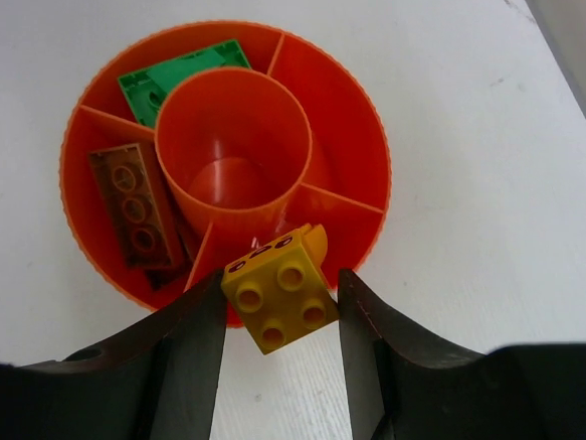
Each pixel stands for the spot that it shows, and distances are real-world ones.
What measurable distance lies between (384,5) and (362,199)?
0.699 ft

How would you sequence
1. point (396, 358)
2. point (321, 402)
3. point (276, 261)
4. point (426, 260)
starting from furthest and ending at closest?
point (426, 260)
point (321, 402)
point (276, 261)
point (396, 358)

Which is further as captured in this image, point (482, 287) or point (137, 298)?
point (482, 287)

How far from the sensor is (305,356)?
0.831 feet

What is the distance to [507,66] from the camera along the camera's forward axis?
336mm

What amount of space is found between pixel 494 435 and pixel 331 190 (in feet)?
0.718

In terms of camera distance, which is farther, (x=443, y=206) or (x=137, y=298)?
(x=443, y=206)

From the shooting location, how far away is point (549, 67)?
1.126 ft

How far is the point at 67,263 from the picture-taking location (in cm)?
24.7

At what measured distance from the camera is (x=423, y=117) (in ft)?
1.020

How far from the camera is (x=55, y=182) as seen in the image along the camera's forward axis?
0.845 ft

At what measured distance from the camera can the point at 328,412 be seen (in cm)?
24.7

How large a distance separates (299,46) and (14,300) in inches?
8.68

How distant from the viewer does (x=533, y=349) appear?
0.034 metres

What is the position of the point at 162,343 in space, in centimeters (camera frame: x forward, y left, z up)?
(8.0, 2.7, -2.5)

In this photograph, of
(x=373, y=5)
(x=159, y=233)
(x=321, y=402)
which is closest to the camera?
(x=159, y=233)

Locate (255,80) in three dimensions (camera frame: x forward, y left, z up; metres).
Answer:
(0.165, 0.015, 0.058)

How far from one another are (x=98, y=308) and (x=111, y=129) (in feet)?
0.388

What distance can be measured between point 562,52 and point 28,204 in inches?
17.65

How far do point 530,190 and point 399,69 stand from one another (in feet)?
0.462

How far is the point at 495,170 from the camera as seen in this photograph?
1.012ft

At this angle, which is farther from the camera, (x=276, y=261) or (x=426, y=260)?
(x=426, y=260)

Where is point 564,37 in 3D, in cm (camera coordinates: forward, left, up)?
(35.7, -24.7, 16.5)
